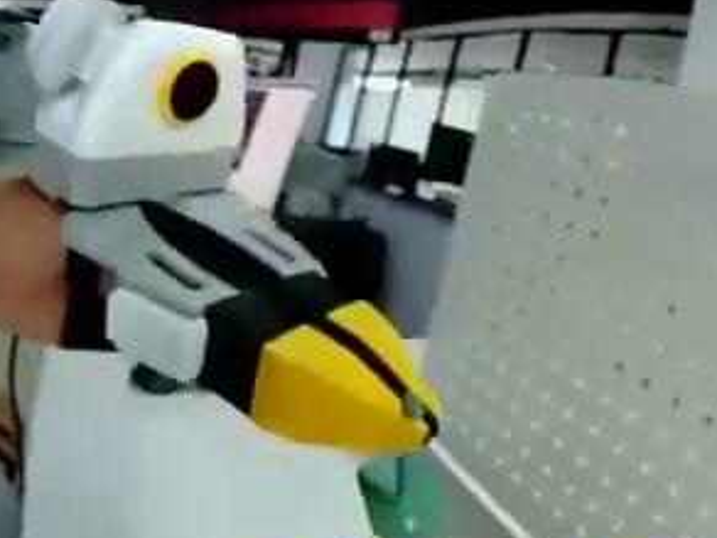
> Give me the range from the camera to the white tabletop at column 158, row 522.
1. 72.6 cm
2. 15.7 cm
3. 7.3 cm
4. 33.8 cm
4
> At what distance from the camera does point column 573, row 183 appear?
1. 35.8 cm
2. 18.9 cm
1
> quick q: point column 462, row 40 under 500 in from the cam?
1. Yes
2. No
1
